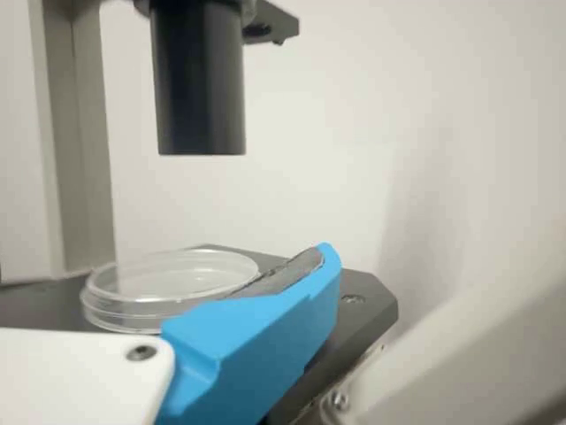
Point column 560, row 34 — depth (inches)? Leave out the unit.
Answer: 13.6
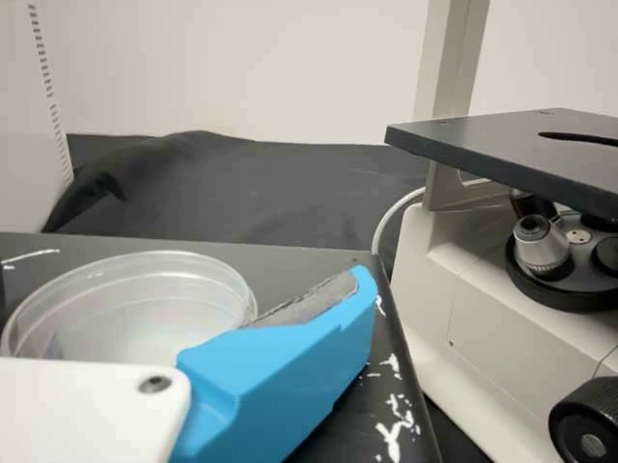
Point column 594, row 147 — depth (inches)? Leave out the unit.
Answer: 9.0
